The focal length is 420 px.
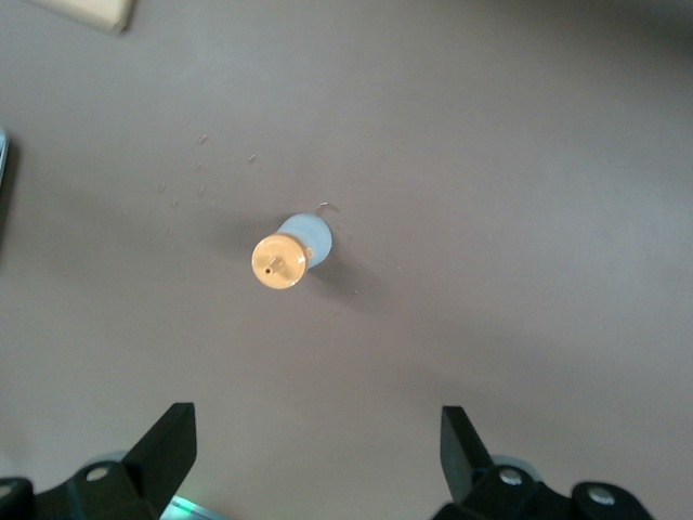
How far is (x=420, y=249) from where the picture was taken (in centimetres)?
55.5

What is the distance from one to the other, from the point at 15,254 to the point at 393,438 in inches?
23.80

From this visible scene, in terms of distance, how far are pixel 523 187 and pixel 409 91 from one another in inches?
7.42

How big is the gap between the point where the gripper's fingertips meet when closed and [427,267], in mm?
415

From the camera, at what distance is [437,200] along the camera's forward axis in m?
0.542

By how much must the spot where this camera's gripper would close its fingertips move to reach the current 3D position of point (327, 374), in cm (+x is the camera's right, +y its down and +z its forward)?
(-2.0, 10.1, 43.4)

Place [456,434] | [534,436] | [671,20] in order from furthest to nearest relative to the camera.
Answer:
[534,436] → [671,20] → [456,434]

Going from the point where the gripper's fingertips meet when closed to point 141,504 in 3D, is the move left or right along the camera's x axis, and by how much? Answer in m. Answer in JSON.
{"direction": "left", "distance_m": 0.036}

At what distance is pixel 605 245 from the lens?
0.539 m

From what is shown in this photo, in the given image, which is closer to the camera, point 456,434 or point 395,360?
point 456,434

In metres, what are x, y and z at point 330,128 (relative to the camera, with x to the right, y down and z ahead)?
(-0.023, -0.170, 0.532)

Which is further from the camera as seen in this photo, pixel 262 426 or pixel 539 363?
pixel 262 426

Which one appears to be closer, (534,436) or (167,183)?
(167,183)

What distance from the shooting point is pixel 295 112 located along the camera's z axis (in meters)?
0.531

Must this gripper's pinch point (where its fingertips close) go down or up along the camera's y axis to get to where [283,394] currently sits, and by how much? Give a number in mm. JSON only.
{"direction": "down", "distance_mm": 134}

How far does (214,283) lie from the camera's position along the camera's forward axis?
0.582 meters

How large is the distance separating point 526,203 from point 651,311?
0.738 ft

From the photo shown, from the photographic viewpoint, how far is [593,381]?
1.889ft

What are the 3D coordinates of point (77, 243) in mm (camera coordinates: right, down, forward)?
(-382, -26, 584)

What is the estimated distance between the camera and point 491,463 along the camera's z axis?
0.117 meters

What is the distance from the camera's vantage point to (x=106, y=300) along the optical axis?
0.598 meters

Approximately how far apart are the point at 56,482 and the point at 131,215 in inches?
18.04

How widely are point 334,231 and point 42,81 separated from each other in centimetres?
42.9

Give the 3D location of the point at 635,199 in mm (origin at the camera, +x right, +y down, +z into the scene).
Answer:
(362, -78, 526)

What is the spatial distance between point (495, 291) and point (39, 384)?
68.5 cm

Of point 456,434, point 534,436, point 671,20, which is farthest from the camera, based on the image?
point 534,436

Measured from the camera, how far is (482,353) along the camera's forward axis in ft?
1.895
